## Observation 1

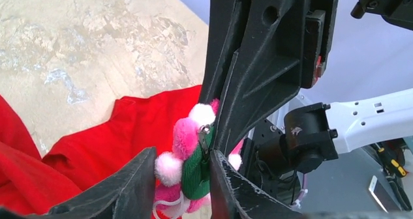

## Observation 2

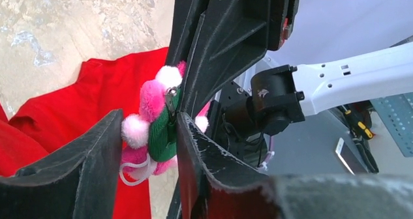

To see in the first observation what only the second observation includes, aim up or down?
Down.
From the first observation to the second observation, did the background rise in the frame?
Yes.
